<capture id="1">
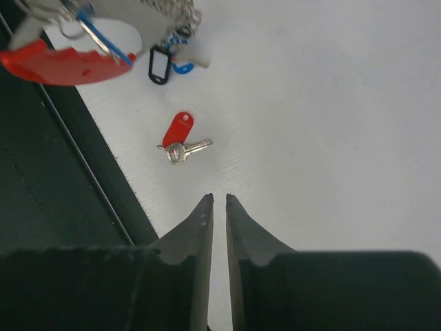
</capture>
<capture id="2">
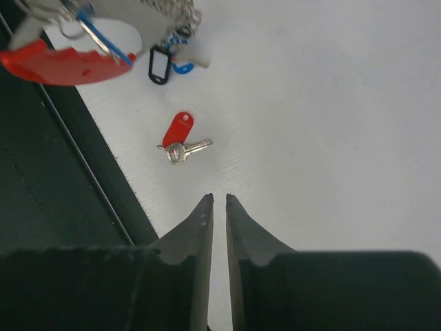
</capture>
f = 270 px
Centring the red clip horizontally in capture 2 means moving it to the right.
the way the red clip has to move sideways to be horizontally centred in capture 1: right.
